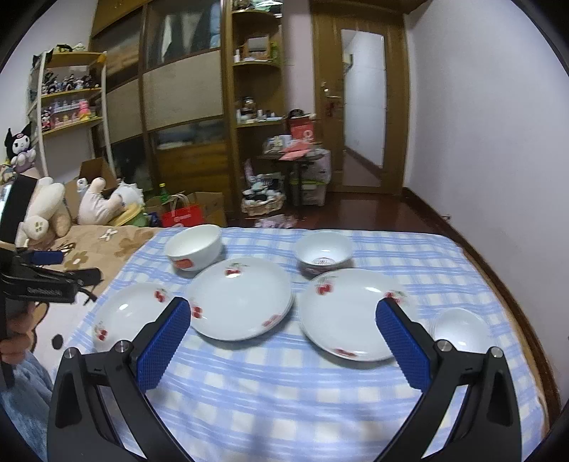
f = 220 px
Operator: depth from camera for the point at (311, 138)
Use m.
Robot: 1.66 meters
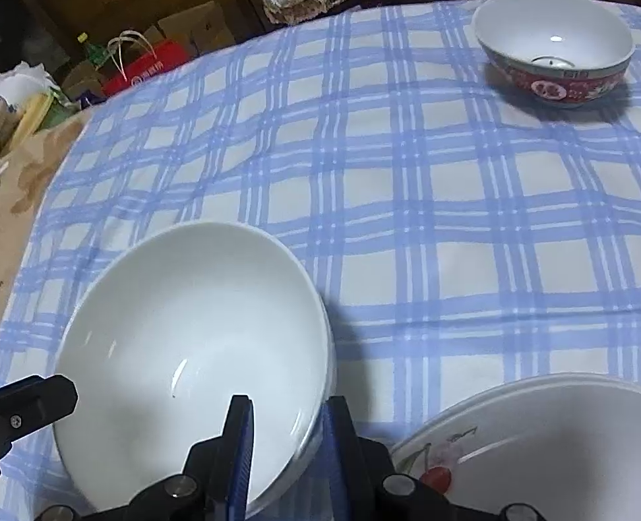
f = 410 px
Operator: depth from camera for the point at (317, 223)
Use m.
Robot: 0.23 meters
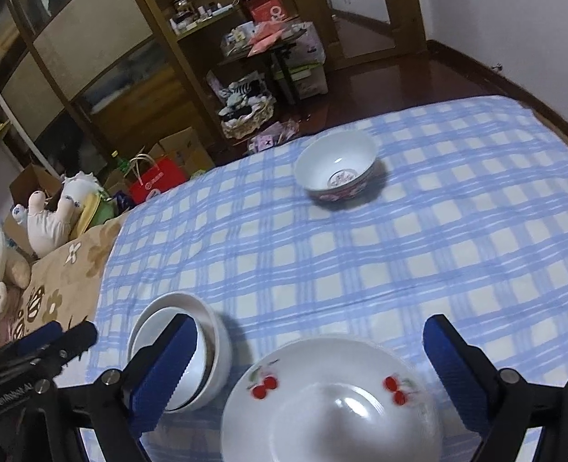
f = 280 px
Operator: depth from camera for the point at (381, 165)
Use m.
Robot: 0.37 meters
